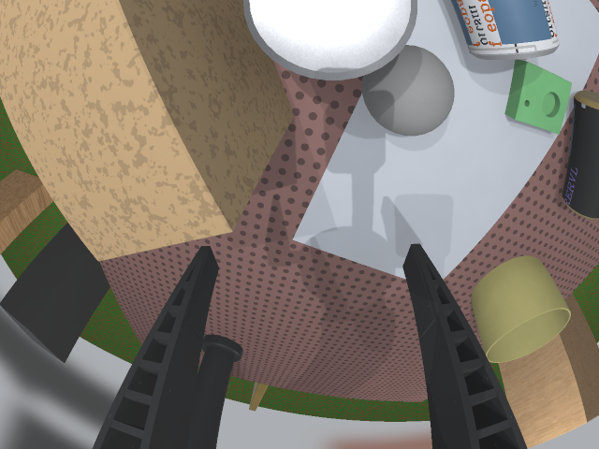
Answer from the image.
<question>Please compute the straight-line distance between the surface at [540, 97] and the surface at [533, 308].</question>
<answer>23 cm</answer>
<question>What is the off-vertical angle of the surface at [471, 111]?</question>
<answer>90 deg</answer>
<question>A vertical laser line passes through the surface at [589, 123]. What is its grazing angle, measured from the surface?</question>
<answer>15 deg</answer>
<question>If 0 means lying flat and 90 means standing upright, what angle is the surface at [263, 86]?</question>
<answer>90 deg</answer>
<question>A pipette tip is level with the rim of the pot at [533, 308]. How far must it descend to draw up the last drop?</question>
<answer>9 cm</answer>
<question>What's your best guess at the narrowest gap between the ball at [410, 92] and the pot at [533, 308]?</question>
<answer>24 cm</answer>
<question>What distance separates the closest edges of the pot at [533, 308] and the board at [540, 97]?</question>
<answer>18 cm</answer>
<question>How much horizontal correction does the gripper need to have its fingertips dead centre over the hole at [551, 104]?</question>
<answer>22 cm</answer>
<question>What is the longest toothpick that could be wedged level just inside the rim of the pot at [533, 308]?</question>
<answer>13 cm</answer>
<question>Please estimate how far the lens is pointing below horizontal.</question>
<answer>52 deg</answer>
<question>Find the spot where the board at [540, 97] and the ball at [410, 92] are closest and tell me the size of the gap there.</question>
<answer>8 cm</answer>
